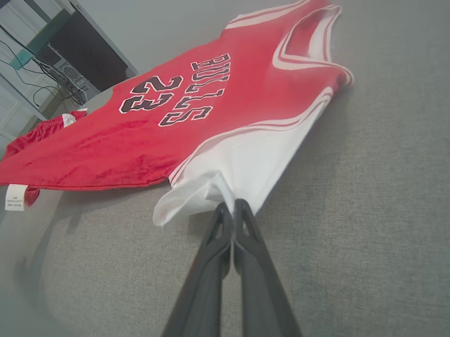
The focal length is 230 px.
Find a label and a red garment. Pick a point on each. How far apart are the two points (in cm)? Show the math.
Label: pixel (16, 191), depth ≈ 25.3 cm
Red garment: pixel (247, 80), depth ≈ 25.6 cm
Difference across the image ≈ 28.6 cm
Depth difference = 25.6 - 25.3 = 0.3 cm
Distance = √(difference across the image² + depth difference²) = √(28.6² + 0.3²) = 28.6 cm
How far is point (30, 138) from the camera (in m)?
0.435
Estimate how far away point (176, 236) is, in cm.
21.3
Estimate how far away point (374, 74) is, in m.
0.195
